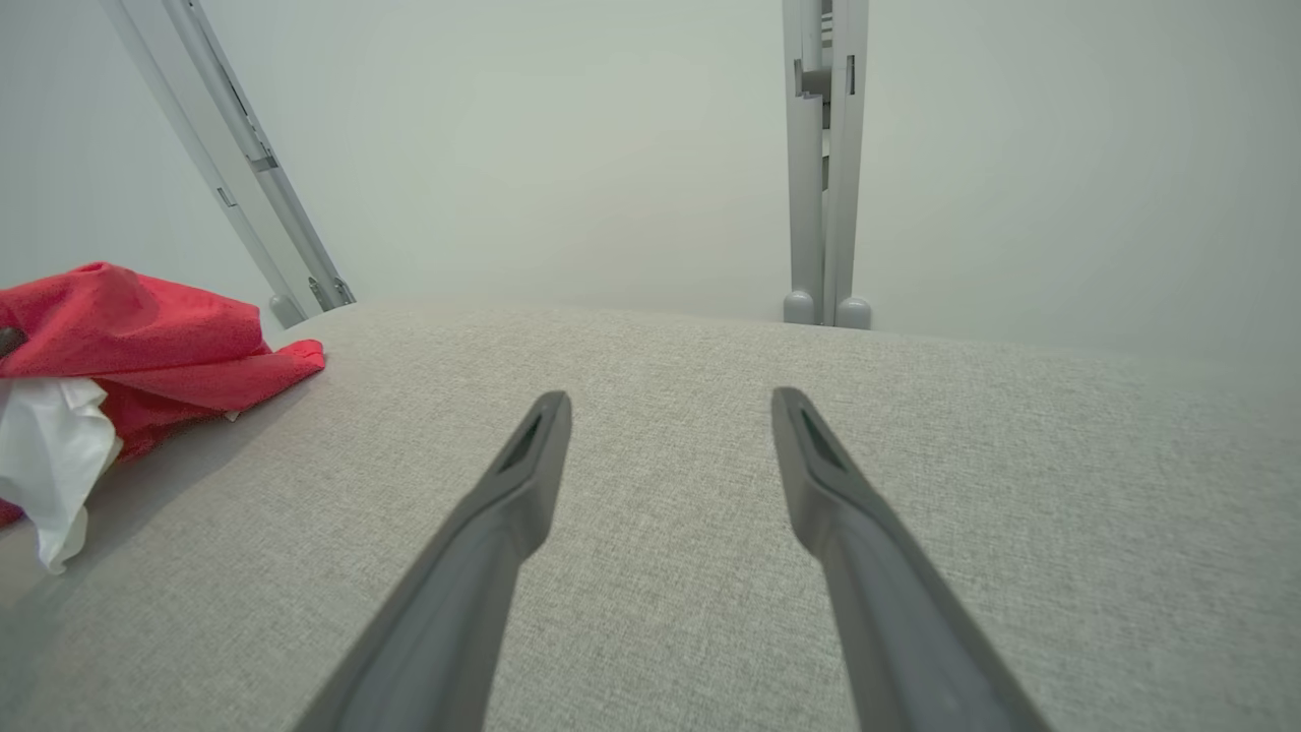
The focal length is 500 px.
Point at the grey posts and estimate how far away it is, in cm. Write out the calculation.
Position in the image: (803, 154)
Opposite edges: (788, 164), (861, 164)
Apparent size = 861 − 788 = 73 px
Physical size ≈ 7.7 cm
Distance = focal length × physical size / apparent size = 500 × 7.7 / 73 = 52.7 cm
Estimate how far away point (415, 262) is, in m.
0.957
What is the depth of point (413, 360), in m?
0.389
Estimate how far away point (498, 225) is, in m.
0.810
